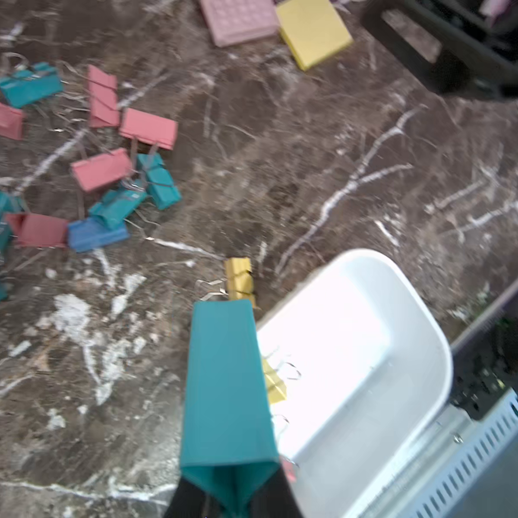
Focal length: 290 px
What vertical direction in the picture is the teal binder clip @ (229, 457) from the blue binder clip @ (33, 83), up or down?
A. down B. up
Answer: A.
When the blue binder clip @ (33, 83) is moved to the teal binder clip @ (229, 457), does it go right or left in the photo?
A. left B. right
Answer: B.
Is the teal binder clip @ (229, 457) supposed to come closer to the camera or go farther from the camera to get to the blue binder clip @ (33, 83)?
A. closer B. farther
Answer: B.
